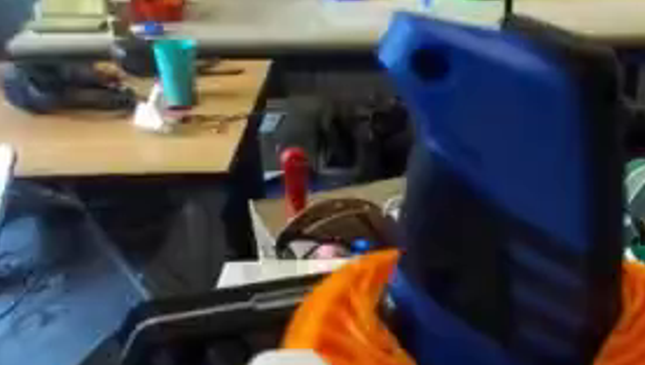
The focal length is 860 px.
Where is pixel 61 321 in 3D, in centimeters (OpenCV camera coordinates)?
(-22.1, 12.2, 79.3)

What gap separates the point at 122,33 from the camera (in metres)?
2.157

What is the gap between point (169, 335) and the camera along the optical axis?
0.240 meters

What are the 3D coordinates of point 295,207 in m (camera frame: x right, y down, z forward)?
(-0.032, 0.032, 1.133)

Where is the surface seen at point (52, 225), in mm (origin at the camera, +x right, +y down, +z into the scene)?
(-276, 47, 966)

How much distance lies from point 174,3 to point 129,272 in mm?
1509

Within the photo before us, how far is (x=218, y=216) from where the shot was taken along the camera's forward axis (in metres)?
1.510

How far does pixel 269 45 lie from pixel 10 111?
60.4 centimetres

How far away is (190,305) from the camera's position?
24.9 centimetres

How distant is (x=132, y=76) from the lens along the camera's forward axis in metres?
1.842

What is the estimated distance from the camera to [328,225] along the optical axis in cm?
110.2

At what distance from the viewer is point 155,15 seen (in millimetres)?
2255

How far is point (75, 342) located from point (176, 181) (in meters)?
0.659

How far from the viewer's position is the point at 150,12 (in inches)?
89.07

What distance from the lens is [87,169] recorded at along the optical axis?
1416 mm
